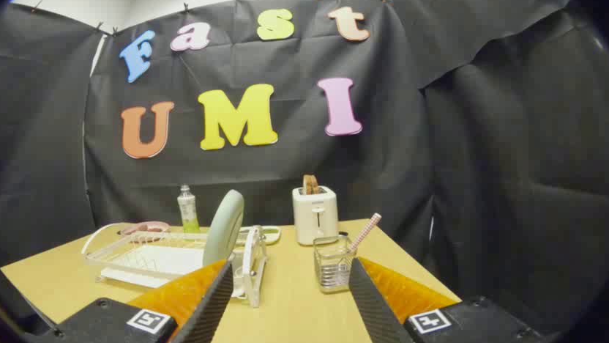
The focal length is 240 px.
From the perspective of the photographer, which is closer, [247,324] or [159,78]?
[247,324]

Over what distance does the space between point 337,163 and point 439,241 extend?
66.5cm

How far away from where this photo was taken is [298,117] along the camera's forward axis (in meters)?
1.009

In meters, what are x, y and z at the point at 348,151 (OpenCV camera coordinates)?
(0.197, -0.102, 1.036)

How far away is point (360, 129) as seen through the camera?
1028mm

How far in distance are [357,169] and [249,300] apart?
0.813 metres

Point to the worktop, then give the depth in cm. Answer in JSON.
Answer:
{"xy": [288, 342], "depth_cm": 24.8}

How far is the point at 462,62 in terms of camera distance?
0.623 metres

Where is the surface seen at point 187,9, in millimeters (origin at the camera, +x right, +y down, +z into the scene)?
(-687, -1120, 942)

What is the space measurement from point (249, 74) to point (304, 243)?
2.832 ft

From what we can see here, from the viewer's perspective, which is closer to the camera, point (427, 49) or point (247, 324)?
point (247, 324)

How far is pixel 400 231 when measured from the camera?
1.058 m

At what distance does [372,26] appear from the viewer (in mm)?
1002

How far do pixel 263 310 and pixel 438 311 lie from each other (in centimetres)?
36.9

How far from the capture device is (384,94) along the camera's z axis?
1030mm

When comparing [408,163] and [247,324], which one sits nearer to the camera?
[247,324]

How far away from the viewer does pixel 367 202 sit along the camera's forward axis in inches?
41.24

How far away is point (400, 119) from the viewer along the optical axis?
102.4cm
